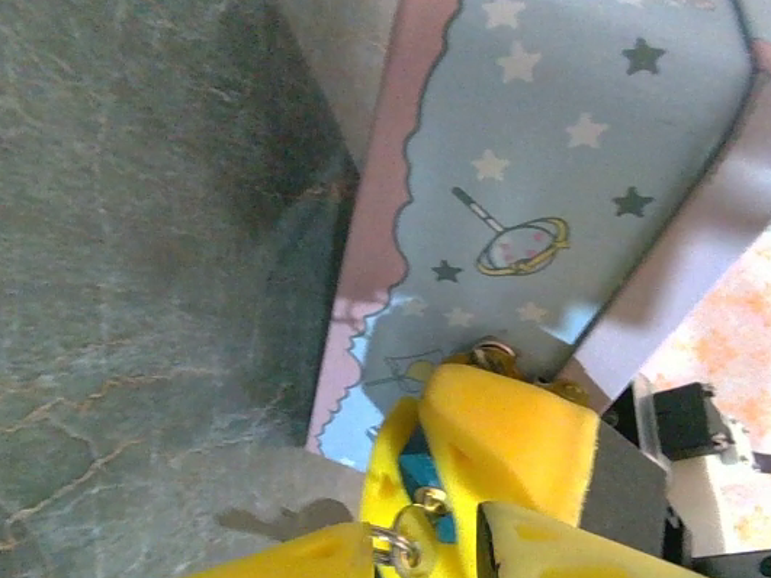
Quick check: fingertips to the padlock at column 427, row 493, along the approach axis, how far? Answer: 0.021 meters.
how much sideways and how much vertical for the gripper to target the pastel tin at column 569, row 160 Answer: Right 0.026 meters, up 0.053 meters.
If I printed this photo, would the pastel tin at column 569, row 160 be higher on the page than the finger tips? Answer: Yes.
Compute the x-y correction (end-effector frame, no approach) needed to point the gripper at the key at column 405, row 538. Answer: Left 0.004 meters, down 0.020 meters.
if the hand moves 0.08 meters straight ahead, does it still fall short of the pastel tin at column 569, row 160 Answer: No.
